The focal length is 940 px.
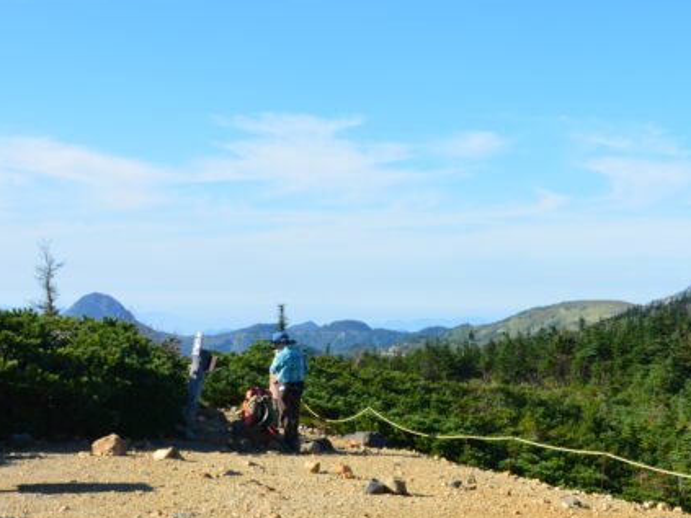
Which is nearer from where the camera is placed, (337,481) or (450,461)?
(337,481)

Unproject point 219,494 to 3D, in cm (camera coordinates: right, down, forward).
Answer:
(-135, 263, 1079)

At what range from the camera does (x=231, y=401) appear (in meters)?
19.5

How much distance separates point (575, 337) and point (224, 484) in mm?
64292

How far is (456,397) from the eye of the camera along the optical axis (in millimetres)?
23683

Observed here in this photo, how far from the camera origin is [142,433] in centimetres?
1554

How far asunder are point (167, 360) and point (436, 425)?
496 centimetres

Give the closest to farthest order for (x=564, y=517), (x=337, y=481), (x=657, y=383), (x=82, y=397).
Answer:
(x=564, y=517), (x=337, y=481), (x=82, y=397), (x=657, y=383)

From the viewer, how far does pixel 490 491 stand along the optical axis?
462 inches

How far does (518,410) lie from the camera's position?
20470 mm

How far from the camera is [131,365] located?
16.0 m

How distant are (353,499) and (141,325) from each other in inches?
517

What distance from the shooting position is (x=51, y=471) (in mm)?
12214

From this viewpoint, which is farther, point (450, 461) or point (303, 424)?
point (303, 424)

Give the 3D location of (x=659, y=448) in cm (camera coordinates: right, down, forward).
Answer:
(586, 358, 1688)

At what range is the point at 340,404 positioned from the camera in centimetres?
1939

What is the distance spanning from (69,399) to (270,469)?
4.02m

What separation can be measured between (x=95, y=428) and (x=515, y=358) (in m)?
52.3

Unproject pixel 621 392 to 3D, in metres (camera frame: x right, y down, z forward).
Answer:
(18.13, 8.89, 59.85)

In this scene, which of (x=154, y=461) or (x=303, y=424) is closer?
(x=154, y=461)

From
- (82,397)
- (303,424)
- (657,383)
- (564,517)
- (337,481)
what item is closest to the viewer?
(564,517)

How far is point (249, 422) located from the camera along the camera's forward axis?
15280 millimetres

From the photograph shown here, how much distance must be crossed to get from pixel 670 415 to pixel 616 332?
2351cm
